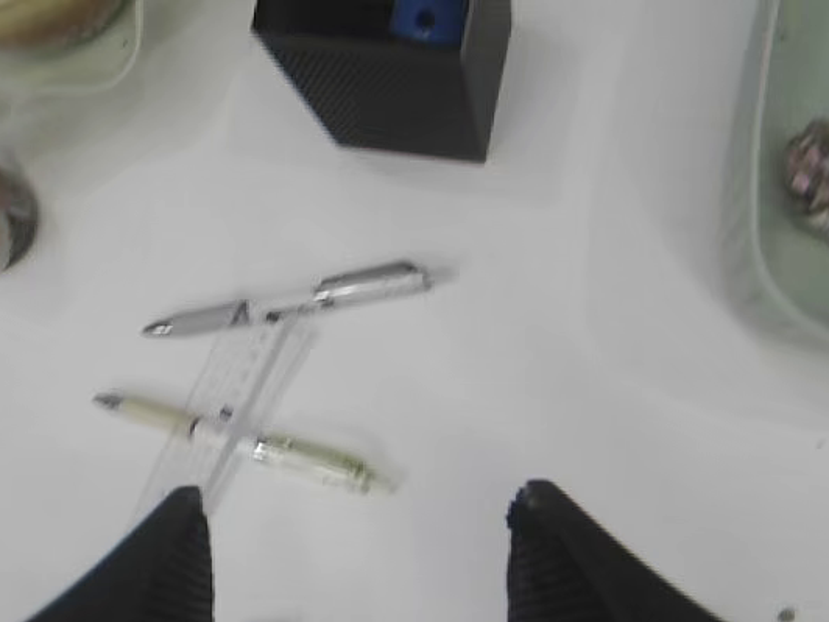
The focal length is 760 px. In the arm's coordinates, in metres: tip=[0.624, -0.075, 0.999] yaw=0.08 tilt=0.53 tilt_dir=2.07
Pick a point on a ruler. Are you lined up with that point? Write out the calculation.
Ruler: at (251, 365)
Where the gripper would land: (462, 430)
Gap right in the picture ≈ -0.098 m
Gap up in the picture ≈ 0.030 m
Picture right, in the arm's axes = (cos(yaw), sin(yaw)) = (cos(0.08), sin(0.08)) = (0.997, 0.080)
Picture up, in the arm's axes = (-sin(yaw), cos(yaw)) = (-0.080, 0.997)
Move = gap right × picture right + gap up × picture up = -0.098 × (0.997, 0.080) + 0.030 × (-0.080, 0.997) = (-0.100, 0.022) m
Target = tip + move = (0.624, -0.075) + (-0.100, 0.022) = (0.524, -0.053) m
Distance to move = √((-0.100)² + 0.022²) = 0.102 m
Lined up (within 0.02 m)? 0.102 ≥ 0.02, so no
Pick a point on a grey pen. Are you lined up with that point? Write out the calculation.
Grey pen: at (399, 279)
Where the gripper would land: (462, 430)
Gap right in the picture ≈ -0.027 m
Gap up in the picture ≈ 0.067 m
Picture right, in the arm's axes = (cos(yaw), sin(yaw)) = (cos(0.08), sin(0.08)) = (0.997, 0.080)
Picture up, in the arm's axes = (-sin(yaw), cos(yaw)) = (-0.080, 0.997)
Move = gap right × picture right + gap up × picture up = -0.027 × (0.997, 0.080) + 0.067 × (-0.080, 0.997) = (-0.032, 0.065) m
Target = tip + move = (0.624, -0.075) + (-0.032, 0.065) = (0.592, -0.010) m
Distance to move = √((-0.032)² + 0.065²) = 0.072 m
Lined up (within 0.02 m)? 0.072 ≥ 0.02, so no
